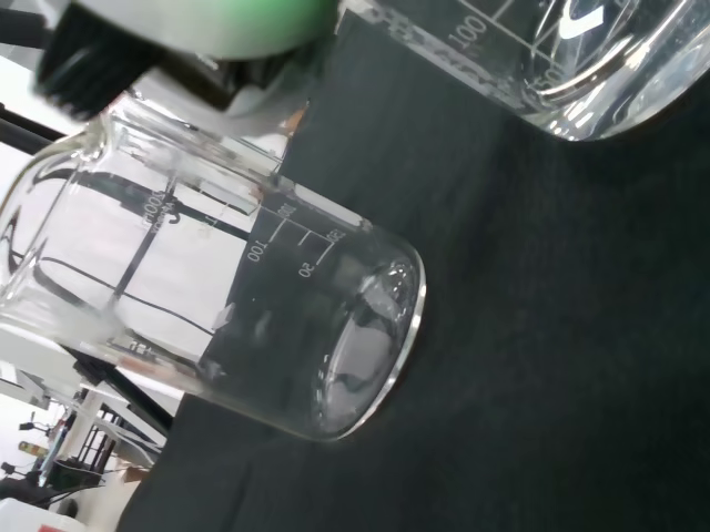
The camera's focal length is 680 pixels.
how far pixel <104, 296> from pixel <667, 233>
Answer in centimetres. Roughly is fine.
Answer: About 12 centimetres
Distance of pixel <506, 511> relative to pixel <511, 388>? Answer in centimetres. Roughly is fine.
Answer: About 2 centimetres
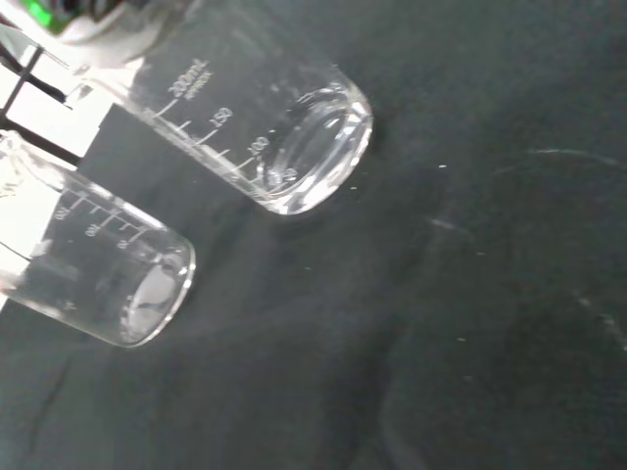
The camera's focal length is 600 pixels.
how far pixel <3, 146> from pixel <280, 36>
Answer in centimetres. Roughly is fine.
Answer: About 13 centimetres
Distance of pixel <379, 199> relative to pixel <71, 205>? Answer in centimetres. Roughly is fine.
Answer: About 14 centimetres
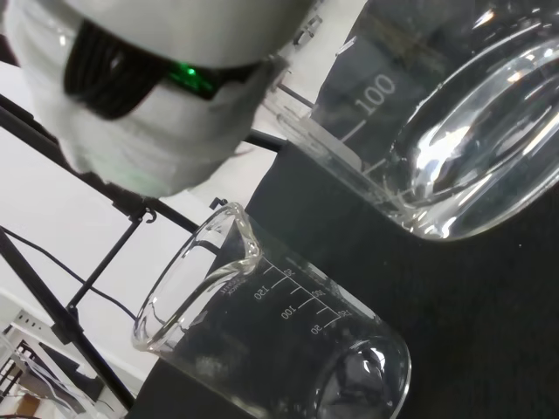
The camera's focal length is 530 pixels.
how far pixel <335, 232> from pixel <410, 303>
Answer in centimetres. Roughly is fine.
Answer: About 12 centimetres
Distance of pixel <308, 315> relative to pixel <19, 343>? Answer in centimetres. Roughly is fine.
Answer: About 235 centimetres
